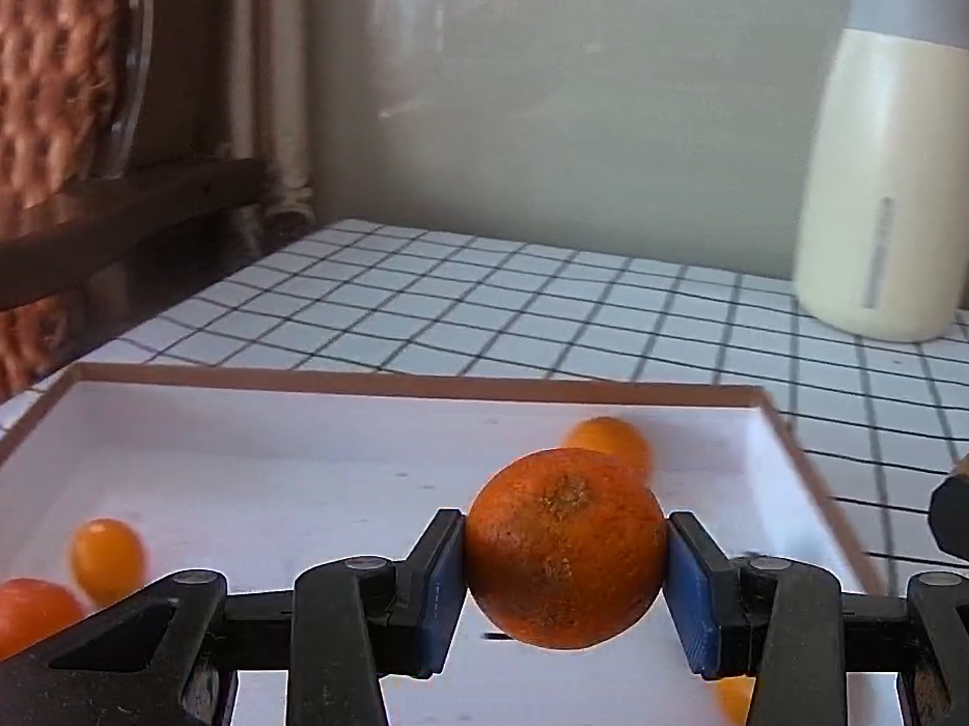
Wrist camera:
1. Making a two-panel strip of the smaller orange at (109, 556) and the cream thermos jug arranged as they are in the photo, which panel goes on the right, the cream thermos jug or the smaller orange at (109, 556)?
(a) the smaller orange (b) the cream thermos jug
(b) the cream thermos jug
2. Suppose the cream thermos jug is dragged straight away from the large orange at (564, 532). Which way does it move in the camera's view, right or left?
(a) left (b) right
(b) right
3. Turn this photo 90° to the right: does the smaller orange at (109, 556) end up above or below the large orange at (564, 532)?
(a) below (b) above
(b) above
